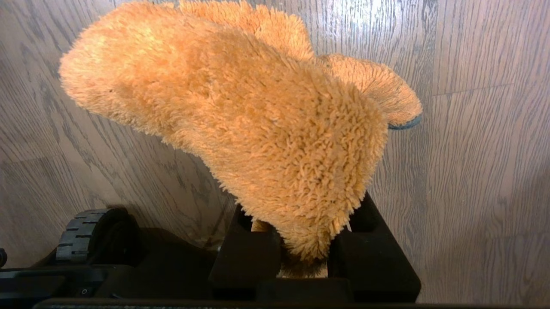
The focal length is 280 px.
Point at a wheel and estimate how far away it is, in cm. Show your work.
Pixel: (100, 237)
Opposite edges: (61, 235), (138, 235)
Apparent size = 138 - 61 = 77 px
True size ≈ 12.9 cm
Depth = focal length × true size / apparent size = 280 × 12.9 / 77 = 46.9 cm
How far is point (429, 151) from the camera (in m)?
0.48
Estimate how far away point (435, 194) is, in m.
0.52
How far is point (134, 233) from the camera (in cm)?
53.9
